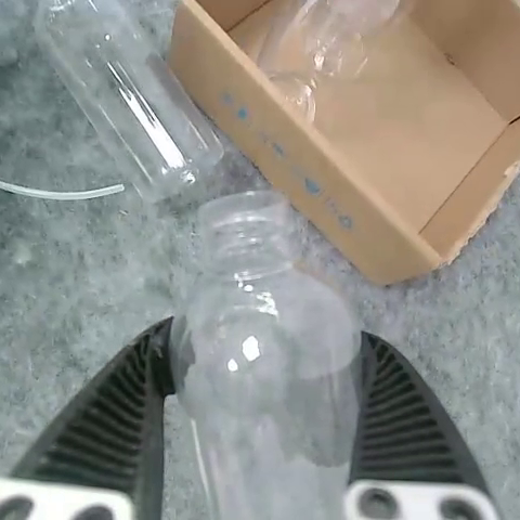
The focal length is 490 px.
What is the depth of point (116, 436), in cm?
9.3
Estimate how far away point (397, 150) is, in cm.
27.4
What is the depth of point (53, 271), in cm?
21.1
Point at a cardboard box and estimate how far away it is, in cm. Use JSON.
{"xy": [415, 148], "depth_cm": 27.7}
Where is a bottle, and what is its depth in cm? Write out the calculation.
Pixel: (163, 143)
Edge pixels: (86, 114), (164, 61)
Span in pixels = sqrt((164 - 86)^2 + (114 - 61)^2) = 94 px
Real span: about 4.8 cm
Depth = focal length * real span / span in pixels = 490 * 4.8 / 94 = 25.0 cm
